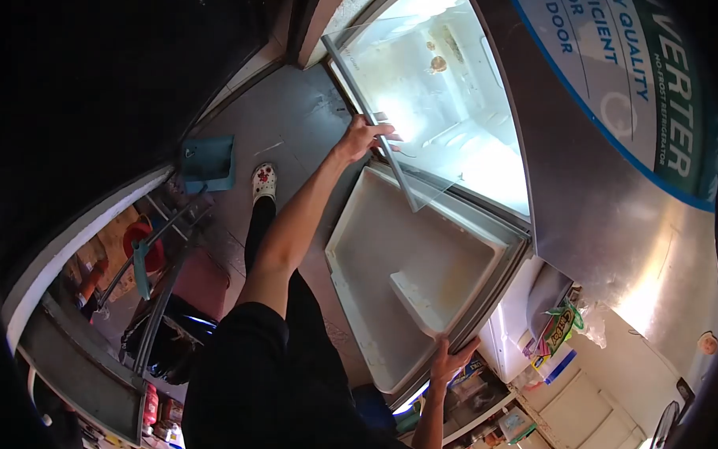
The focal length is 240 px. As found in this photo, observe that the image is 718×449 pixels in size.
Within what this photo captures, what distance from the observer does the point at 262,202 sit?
0.981 m

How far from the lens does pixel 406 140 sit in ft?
3.152

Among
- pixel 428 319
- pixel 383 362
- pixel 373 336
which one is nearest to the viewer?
pixel 428 319

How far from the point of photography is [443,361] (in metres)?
0.410

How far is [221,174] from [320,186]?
68.6cm

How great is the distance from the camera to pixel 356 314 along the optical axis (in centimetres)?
76.7

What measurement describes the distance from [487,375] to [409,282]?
1.528m

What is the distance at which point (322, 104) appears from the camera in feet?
3.148

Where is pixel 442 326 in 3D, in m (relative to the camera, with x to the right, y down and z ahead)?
(0.177, 0.217, 0.465)

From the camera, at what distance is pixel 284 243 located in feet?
1.200

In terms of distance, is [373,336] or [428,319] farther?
[373,336]

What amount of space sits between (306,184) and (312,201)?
37 mm

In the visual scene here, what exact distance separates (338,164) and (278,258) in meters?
0.209

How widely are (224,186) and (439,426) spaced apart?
3.498 feet

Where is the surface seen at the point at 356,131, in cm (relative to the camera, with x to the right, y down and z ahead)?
(-0.6, -17.6, 43.8)

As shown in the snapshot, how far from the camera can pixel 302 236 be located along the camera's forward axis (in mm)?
385

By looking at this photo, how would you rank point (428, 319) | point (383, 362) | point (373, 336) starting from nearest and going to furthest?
point (428, 319), point (383, 362), point (373, 336)

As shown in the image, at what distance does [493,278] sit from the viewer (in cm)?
40.3

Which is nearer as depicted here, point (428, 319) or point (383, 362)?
point (428, 319)

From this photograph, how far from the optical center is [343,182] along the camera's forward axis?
3.885 ft

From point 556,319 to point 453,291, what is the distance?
0.288m

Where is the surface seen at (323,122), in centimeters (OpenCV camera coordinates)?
(-15.2, -44.2, 97.6)
